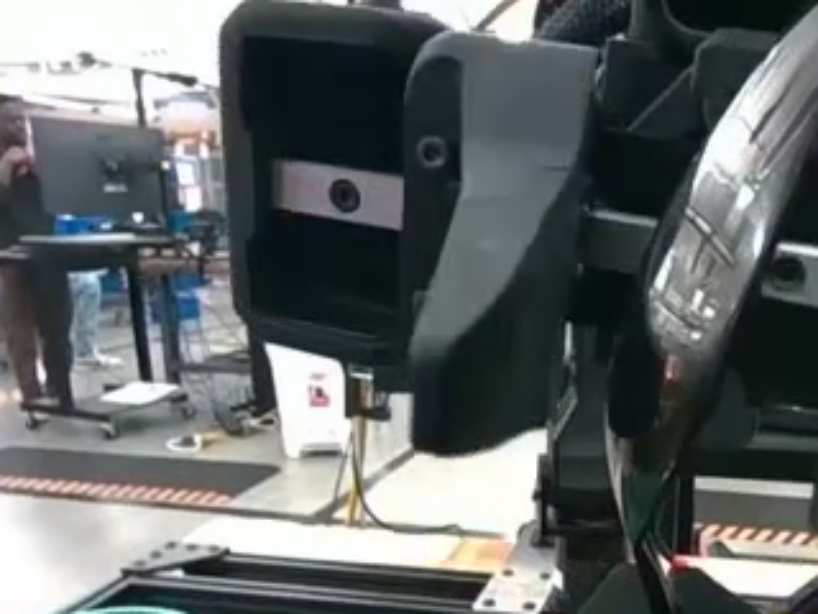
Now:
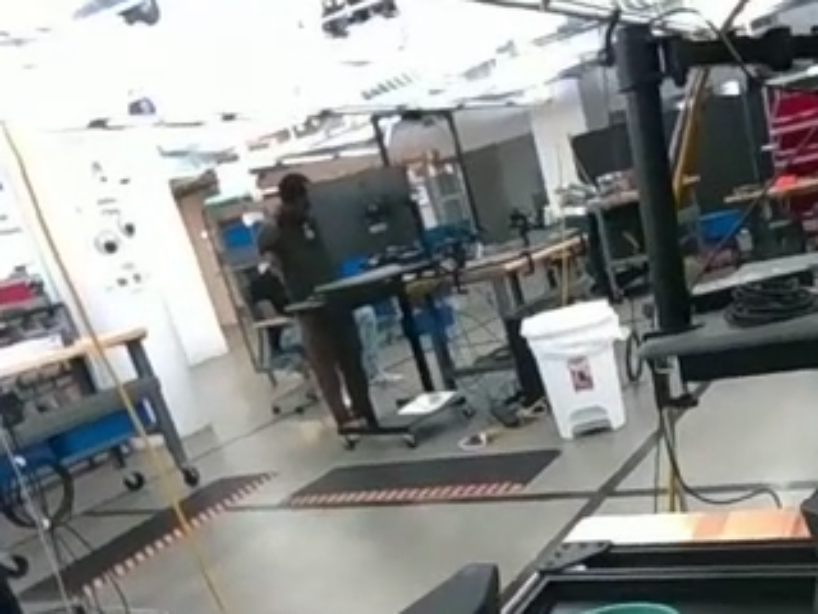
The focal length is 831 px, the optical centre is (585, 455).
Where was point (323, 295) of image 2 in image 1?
[29, 247]
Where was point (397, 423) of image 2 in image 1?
[96, 409]
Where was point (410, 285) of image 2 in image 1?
[146, 261]
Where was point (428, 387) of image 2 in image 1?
[145, 376]
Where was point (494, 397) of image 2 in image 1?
[220, 401]
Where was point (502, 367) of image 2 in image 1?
[237, 370]
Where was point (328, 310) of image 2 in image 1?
[34, 266]
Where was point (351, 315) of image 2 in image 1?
[66, 280]
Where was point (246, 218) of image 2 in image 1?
out of view
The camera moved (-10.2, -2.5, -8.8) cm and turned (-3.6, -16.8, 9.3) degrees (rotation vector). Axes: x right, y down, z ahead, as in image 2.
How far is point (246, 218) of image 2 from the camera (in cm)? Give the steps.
Same point in image 1: out of view, so can't triangulate
Estimated depth ≈ 540.0 cm
